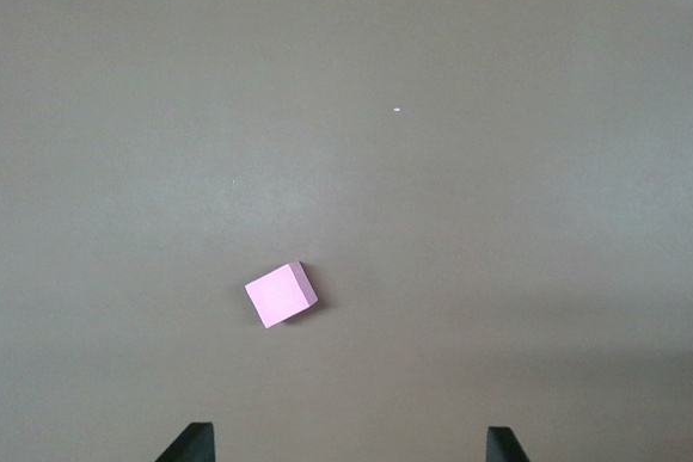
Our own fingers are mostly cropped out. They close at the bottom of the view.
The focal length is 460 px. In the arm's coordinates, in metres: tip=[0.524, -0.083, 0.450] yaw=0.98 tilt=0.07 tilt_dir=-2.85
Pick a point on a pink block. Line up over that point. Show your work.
Pink block: pixel (282, 294)
Where the gripper would land: (391, 306)
Error right in the image ≈ -0.131 m
Error up in the image ≈ 0.024 m
Image right, in the arm's axes = (cos(yaw), sin(yaw)) = (cos(0.98), sin(0.98)) = (0.557, 0.830)
Image up, in the arm's axes = (-sin(yaw), cos(yaw)) = (-0.830, 0.557)
Move = error right × image right + error up × image up = -0.131 × (0.557, 0.830) + 0.024 × (-0.830, 0.557) = (-0.093, -0.095) m
Target = tip + move = (0.524, -0.083) + (-0.093, -0.095) = (0.431, -0.178) m
Length of the move = √((-0.093)² + (-0.095)²) = 0.133 m
Lined up already (within 0.02 m)? 0.133 ≥ 0.02, so no
